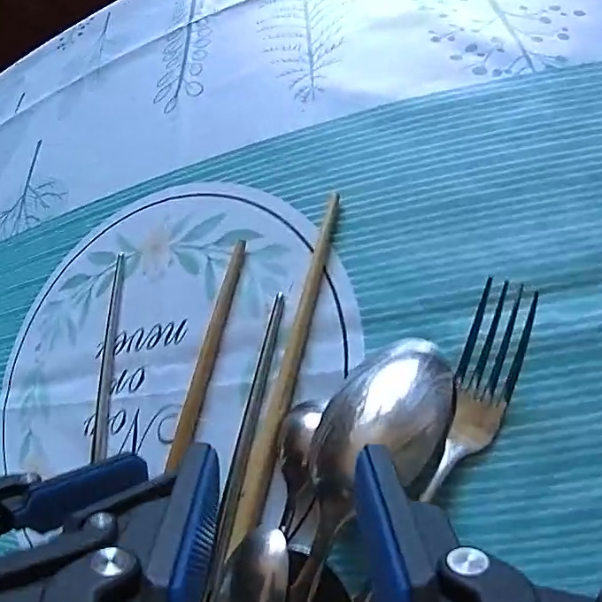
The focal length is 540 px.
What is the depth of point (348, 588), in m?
0.16
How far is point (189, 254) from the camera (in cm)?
24.6
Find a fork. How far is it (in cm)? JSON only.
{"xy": [483, 401], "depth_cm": 16.4}
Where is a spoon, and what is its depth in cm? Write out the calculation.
Pixel: (296, 433)
Edges: (288, 534), (304, 402)
Size in pixels = √((304 - 288)² + (534 - 402)²) = 133 px
Physical size ≈ 4.7 cm
Distance from the camera = focal length · physical size / size in pixels = 540 · 4.7 / 133 = 19.1 cm
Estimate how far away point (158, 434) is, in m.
0.22
